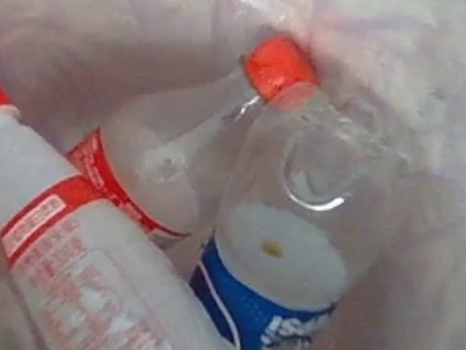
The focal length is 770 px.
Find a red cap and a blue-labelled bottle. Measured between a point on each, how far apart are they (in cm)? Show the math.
Red cap: at (278, 65), depth ≈ 30.4 cm
Blue-labelled bottle: at (299, 227), depth ≈ 27.0 cm
Gap across the image ≈ 5.8 cm
Depth gap = 30.4 − 27.0 = 3.4 cm
Distance = √(gap across the image² + depth gap²) = √(5.8² + 3.4²) = 6.7 cm
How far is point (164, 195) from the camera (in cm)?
31.9
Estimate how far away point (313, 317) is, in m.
0.285
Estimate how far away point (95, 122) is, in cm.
37.5
